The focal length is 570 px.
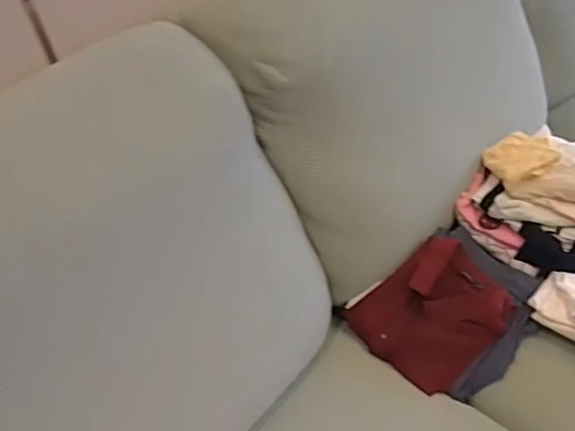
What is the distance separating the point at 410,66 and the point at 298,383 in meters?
0.734

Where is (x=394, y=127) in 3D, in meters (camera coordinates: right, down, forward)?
(0.244, -0.202, 1.294)

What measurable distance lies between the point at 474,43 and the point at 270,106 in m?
0.595

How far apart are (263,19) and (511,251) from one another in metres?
0.617

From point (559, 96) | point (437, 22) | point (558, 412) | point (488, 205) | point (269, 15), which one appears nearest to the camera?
point (269, 15)

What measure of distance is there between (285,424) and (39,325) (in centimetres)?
43.0

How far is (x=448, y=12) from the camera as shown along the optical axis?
4.052ft

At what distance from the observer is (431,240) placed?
3.463ft

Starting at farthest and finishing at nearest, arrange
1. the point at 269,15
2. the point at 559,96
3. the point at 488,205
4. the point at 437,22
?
the point at 559,96, the point at 437,22, the point at 488,205, the point at 269,15

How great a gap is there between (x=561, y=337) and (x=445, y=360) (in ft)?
0.638

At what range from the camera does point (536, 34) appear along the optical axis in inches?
54.90

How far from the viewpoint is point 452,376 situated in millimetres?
945

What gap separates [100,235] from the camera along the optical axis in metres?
0.957

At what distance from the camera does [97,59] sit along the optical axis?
878 millimetres

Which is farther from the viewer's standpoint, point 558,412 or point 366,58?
point 366,58

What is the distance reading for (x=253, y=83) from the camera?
2.941 ft

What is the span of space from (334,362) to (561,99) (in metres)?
0.981

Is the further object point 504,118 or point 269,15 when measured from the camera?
point 504,118

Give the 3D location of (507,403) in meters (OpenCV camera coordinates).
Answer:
(0.380, 0.326, 0.981)

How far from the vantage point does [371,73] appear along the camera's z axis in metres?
1.289

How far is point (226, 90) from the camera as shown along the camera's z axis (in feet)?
3.014

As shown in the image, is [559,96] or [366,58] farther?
[559,96]

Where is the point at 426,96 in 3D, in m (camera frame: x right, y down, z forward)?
(0.311, -0.268, 1.274)
